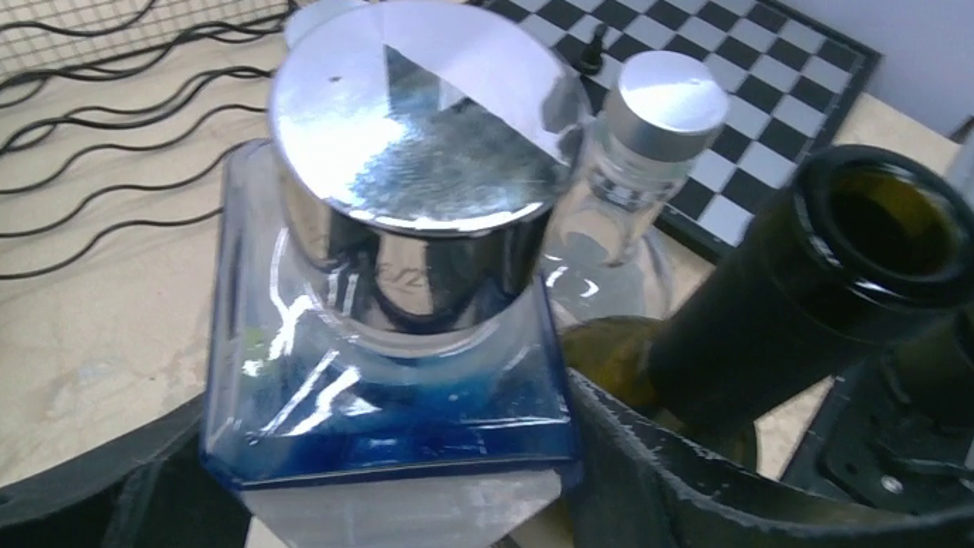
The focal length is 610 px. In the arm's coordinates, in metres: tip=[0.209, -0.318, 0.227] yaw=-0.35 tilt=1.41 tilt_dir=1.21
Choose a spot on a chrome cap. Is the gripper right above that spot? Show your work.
Chrome cap: at (427, 113)
Where the gripper would land: (410, 381)
Offset right in the image ≈ -0.002 m
Offset up in the image ≈ -0.007 m, ignoring height (the point only appears above the landing spot because of the viewpoint)
Image right, in the arm's axes = (cos(yaw), sin(yaw)) = (cos(-0.35), sin(-0.35)) = (0.939, -0.343)
Image up, in the arm's axes = (-sin(yaw), cos(yaw)) = (0.343, 0.939)
Move = offset right × image right + offset up × image up = -0.002 × (0.939, -0.343) + (-0.007) × (0.343, 0.939) = (-0.004, -0.006) m
New position = tip + move = (0.209, -0.318) + (-0.004, -0.006) = (0.205, -0.324) m
Length of the move = √((-0.004)² + (-0.006)²) = 0.007 m
Lined up (within 0.02 m)? 0.007 < 0.02, so yes
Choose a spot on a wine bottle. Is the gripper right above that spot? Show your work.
Wine bottle: at (854, 263)
Where the gripper would land: (410, 381)
Offset right in the image ≈ 0.057 m
Offset up in the image ≈ -0.013 m, ignoring height (the point only appears above the landing spot because of the viewpoint)
Image right, in the arm's axes = (cos(yaw), sin(yaw)) = (cos(-0.35), sin(-0.35)) = (0.939, -0.343)
Image up, in the arm's axes = (-sin(yaw), cos(yaw)) = (0.343, 0.939)
Move = offset right × image right + offset up × image up = 0.057 × (0.939, -0.343) + (-0.013) × (0.343, 0.939) = (0.049, -0.032) m
New position = tip + move = (0.209, -0.318) + (0.049, -0.032) = (0.258, -0.350) m
Length of the move = √(0.049² + (-0.032)²) = 0.059 m
Lined up (within 0.02 m)? 0.059 ≥ 0.02, so no
